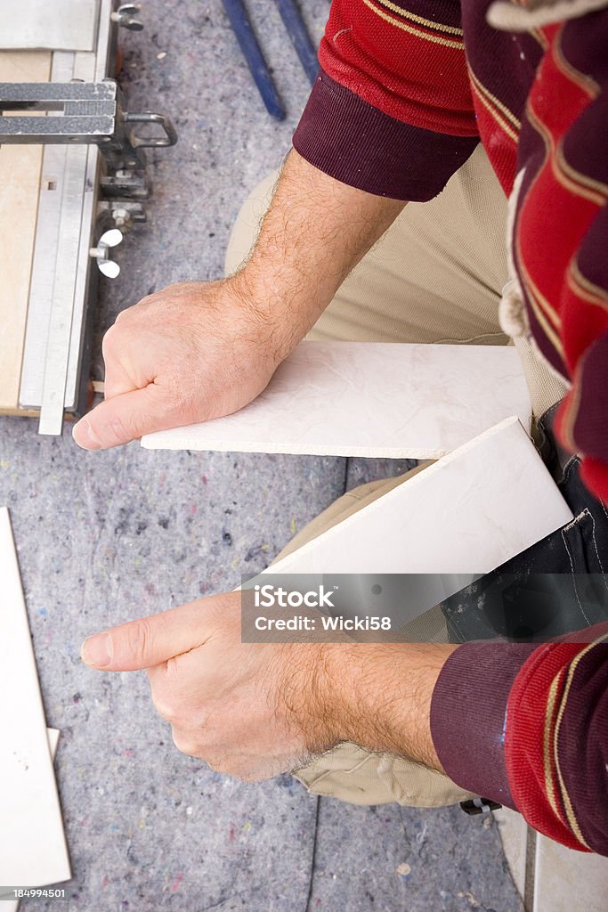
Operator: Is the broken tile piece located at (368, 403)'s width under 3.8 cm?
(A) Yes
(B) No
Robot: (B)
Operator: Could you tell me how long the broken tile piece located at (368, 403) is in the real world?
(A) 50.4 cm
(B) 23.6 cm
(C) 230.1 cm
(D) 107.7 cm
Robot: (B)
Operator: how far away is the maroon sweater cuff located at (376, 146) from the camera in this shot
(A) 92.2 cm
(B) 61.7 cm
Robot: (B)
